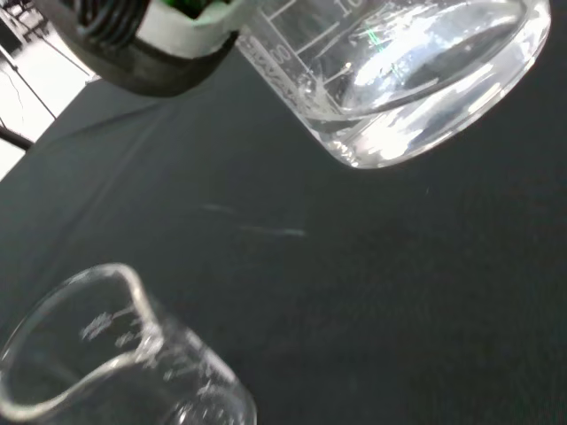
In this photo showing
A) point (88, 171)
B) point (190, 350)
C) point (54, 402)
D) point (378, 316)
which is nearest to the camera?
point (54, 402)

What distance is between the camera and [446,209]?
30.9cm

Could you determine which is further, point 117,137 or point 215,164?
point 117,137

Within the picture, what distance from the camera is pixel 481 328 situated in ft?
0.809

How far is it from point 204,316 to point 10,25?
4.194 m

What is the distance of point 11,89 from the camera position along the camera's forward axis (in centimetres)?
337.6

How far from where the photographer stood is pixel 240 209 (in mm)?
406

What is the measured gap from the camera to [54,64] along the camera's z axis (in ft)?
11.298

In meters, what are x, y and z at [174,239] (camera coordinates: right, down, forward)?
(-0.086, 0.020, 0.418)

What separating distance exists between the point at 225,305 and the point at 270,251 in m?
0.046

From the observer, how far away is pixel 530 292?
0.815 feet

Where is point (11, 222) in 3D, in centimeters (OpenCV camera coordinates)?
(-29.7, 1.0, 59.1)

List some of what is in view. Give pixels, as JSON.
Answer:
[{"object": "held beaker", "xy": [399, 80]}]

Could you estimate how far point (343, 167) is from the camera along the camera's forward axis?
1.260 feet

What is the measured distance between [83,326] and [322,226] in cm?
15.9

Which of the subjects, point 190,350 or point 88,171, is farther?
point 88,171

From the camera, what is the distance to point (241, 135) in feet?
1.613

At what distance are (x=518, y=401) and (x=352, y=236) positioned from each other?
137mm
